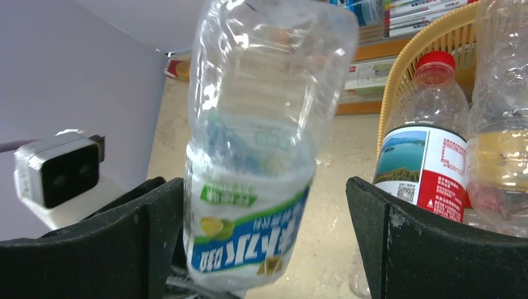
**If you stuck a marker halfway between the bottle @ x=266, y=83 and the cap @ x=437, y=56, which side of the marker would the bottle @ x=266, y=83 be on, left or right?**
left

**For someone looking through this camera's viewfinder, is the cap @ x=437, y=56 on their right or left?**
right

